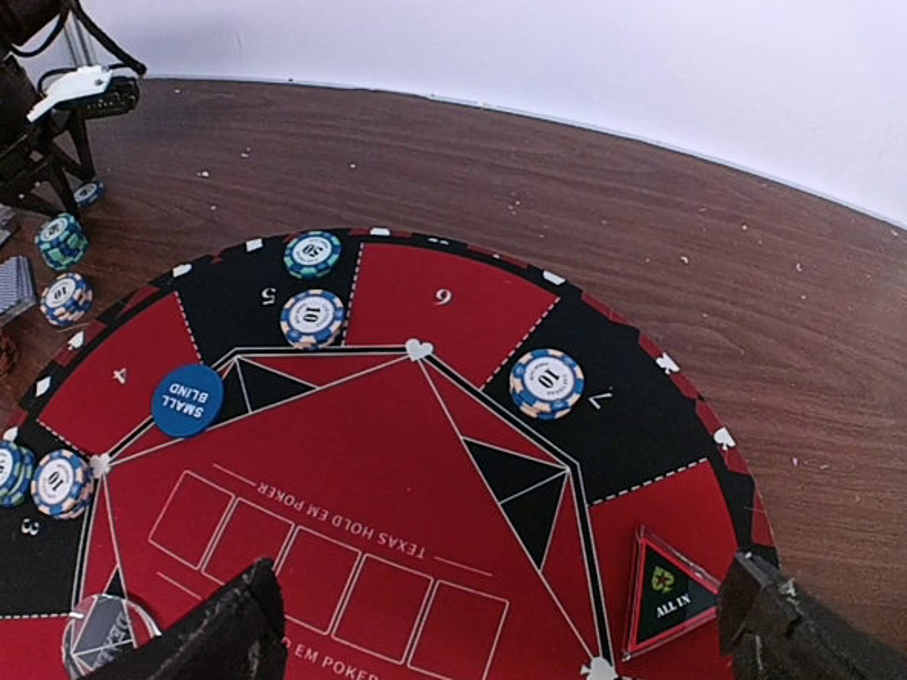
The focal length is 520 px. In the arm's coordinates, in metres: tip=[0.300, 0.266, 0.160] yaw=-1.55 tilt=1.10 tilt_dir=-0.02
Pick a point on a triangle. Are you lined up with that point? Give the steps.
Triangle: pixel (512, 474)
Where the gripper would land if lowered vertically: (481, 645)
Error right in the picture ≈ 0.016 m
Error up in the picture ≈ 0.089 m
Picture right, in the arm's axes = (cos(yaw), sin(yaw)) = (cos(-1.55), sin(-1.55)) = (0.021, -1.000)
Picture up, in the arm's axes = (-sin(yaw), cos(yaw)) = (1.000, 0.021)
Move = error right * picture right + error up * picture up = 0.016 * (0.021, -1.000) + 0.089 * (1.000, 0.021) = (0.089, -0.014) m
Goal = tip + move = (0.300, 0.266) + (0.089, -0.014) = (0.389, 0.252) m
Length of the move = sqrt(0.089^2 + (-0.014)^2) = 0.090 m
Lined up (within 0.02 m)? 0.090 >= 0.02, so no
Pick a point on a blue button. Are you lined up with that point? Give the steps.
Blue button: pixel (189, 397)
Where the gripper would land if lowered vertically: (481, 645)
Error right in the picture ≈ -0.173 m
Error up in the picture ≈ 0.120 m
Picture right, in the arm's axes = (cos(yaw), sin(yaw)) = (cos(-1.55), sin(-1.55)) = (0.021, -1.000)
Picture up, in the arm's axes = (-sin(yaw), cos(yaw)) = (1.000, 0.021)
Move = error right * picture right + error up * picture up = -0.173 * (0.021, -1.000) + 0.120 * (1.000, 0.021) = (0.116, 0.176) m
Goal = tip + move = (0.300, 0.266) + (0.116, 0.176) = (0.416, 0.442) m
Length of the move = sqrt(0.116^2 + 0.176^2) = 0.211 m
Lined up (within 0.02 m)? 0.211 >= 0.02, so no
